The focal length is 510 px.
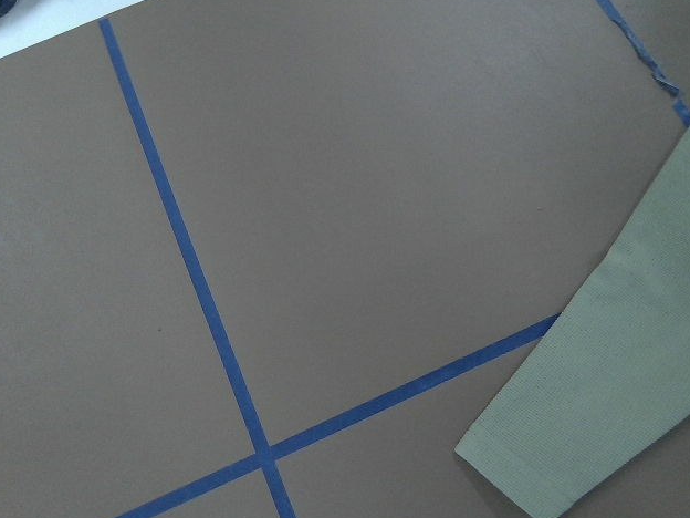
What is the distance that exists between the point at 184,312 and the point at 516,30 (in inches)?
14.04

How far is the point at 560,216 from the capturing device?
1.280ft

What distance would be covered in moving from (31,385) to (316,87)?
31.6 cm

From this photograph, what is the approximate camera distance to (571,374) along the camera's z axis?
1.169 ft

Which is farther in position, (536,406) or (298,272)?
(298,272)

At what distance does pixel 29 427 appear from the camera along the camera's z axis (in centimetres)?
36.4

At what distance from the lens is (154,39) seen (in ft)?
1.469

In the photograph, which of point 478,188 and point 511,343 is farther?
point 478,188

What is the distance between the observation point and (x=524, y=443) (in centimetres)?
34.3

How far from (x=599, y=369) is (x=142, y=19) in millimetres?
468

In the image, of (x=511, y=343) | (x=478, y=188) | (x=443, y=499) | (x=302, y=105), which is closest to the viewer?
(x=443, y=499)

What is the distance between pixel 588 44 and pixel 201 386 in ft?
1.352

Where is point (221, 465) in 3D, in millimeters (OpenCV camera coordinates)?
(-85, 142, 352)

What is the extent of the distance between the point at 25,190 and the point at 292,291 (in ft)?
0.770

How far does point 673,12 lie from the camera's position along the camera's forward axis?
1.425 feet

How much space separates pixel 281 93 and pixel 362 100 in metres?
0.067

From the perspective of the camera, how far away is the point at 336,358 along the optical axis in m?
0.369

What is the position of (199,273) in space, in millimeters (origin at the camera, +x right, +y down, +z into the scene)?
(-110, 11, 390)

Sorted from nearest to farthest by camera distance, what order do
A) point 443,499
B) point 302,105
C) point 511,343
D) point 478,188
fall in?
point 443,499 → point 511,343 → point 478,188 → point 302,105

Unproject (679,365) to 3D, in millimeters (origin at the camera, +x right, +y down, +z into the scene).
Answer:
(231, 74, 355)

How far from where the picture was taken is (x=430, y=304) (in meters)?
0.376

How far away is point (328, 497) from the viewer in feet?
1.130

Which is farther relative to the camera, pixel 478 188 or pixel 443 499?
pixel 478 188
